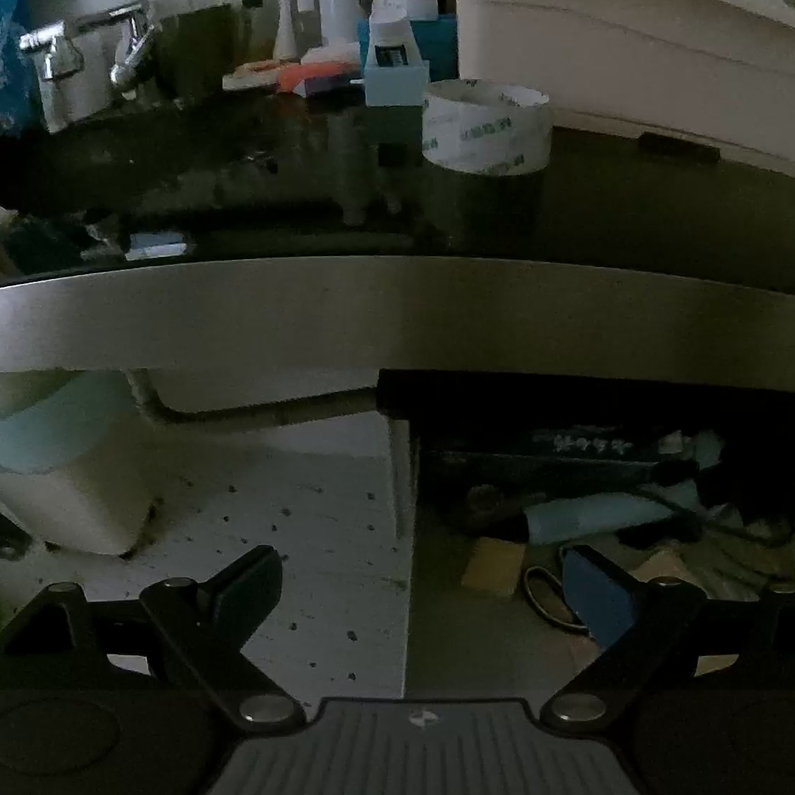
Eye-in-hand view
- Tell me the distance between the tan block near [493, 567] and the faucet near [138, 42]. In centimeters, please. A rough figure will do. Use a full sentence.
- Measured point to point, the tan block near [493, 567] and the faucet near [138, 42] are 73 cm apart.
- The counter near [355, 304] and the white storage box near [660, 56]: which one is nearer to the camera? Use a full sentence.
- In the depth comparison of the counter near [355, 304] and the white storage box near [660, 56], the closer one is the counter.
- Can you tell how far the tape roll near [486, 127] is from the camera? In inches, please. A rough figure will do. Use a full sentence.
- From the lens, the tape roll near [486, 127] is about 10 in away.
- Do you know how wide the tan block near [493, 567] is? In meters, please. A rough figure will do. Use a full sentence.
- To grasp the tan block near [493, 567], the gripper must open about 0.05 m.
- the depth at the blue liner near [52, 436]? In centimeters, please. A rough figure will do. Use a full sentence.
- Relative to the camera, the blue liner near [52, 436] sits at a depth of 57 cm.
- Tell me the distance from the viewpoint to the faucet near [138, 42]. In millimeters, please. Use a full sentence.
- From the viewpoint of this photo, the faucet near [138, 42] is 448 mm away.
